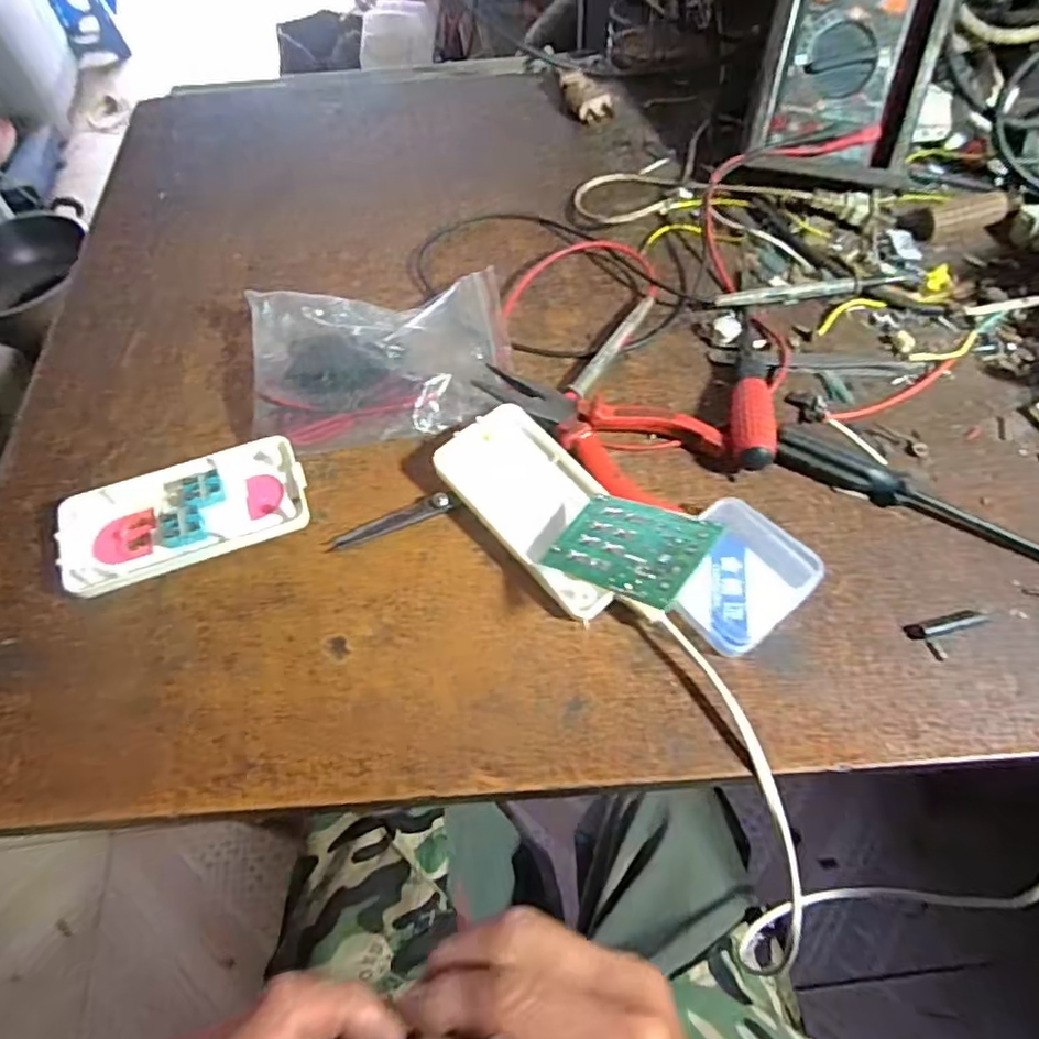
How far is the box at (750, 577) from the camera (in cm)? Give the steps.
Endpoints: (783, 529), (688, 624)
Real span ~ 6.8 cm
Apparent span = sqrt((783 - 688)**2 + (624 - 529)**2) = 134 px
Focal length ~ 690 px
Distance = focal length * real span / apparent span = 690 * 6.8 / 134 = 35.0 cm
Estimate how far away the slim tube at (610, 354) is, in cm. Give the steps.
Endpoints: (654, 298), (572, 396)
Real span ~ 8.2 cm
Apparent span = sqrt((654 - 572)**2 + (396 - 298)**2) = 128 px
Distance = focal length * real span / apparent span = 690 * 8.2 / 128 = 44.2 cm
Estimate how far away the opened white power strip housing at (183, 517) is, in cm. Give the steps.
Endpoints: (56, 557), (304, 476)
Real span ~ 14.5 cm
Apparent span = sqrt((304 - 56)**2 + (557 - 476)**2) = 261 px
Distance = focal length * real span / apparent span = 690 * 14.5 / 261 = 38.3 cm
